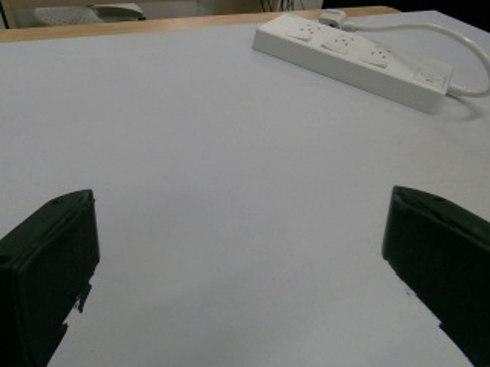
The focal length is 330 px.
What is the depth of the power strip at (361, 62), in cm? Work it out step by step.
Physical size ≈ 21.0 cm
Opposite edges: (257, 28), (446, 91)
Size in pixels = sqrt((446 - 257)^2 + (91 - 28)^2) = 199 px
Depth = focal length * physical size / size in pixels = 330 * 21.0 / 199 = 34.8 cm
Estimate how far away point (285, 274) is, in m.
0.190
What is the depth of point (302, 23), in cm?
42.1
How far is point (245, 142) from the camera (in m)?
0.275
